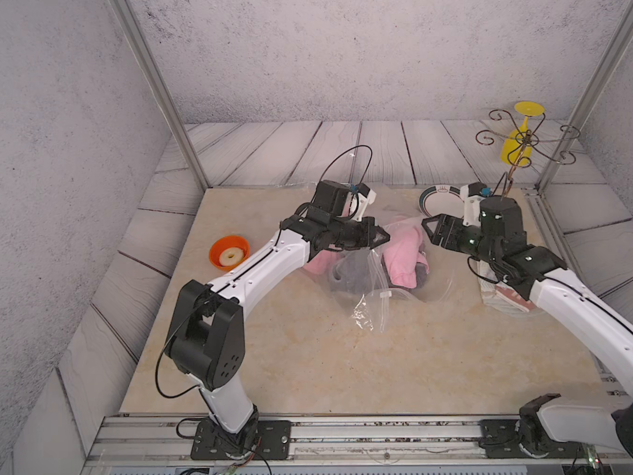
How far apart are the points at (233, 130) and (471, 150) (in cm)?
77.0
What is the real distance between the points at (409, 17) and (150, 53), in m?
0.659
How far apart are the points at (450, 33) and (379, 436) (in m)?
0.957
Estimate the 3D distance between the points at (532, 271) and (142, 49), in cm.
100.0
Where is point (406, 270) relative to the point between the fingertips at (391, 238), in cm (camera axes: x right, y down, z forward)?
4.3, 8.2, 4.5
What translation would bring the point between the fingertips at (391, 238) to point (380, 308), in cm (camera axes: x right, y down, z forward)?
-2.5, 15.9, -1.4
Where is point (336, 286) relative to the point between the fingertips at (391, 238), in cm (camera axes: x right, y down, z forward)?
-12.8, 11.9, 4.2
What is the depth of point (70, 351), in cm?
67.6
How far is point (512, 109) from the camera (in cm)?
96.6
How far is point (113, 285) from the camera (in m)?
0.795
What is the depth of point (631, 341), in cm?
44.7
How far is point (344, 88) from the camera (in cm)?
100.3
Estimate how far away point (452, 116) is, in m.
1.070
